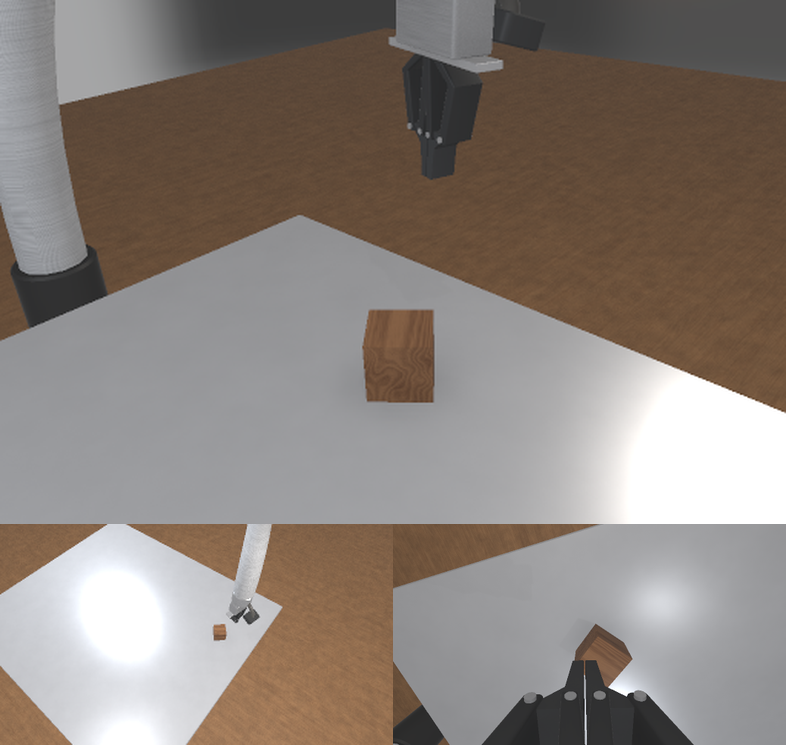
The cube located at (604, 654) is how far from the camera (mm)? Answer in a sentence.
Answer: It's 225 millimetres away.
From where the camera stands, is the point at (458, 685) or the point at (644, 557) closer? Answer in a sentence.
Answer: That's the point at (644, 557).
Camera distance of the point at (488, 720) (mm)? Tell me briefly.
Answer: Close to 329 millimetres.
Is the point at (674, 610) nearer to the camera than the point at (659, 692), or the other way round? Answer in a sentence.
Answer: The point at (674, 610) sits closer.
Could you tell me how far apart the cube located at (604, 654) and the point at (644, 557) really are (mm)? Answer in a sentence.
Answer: I get 140 millimetres.
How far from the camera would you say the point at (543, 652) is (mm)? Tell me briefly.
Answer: Close to 284 millimetres.
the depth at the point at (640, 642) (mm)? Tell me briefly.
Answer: 280 millimetres or so.
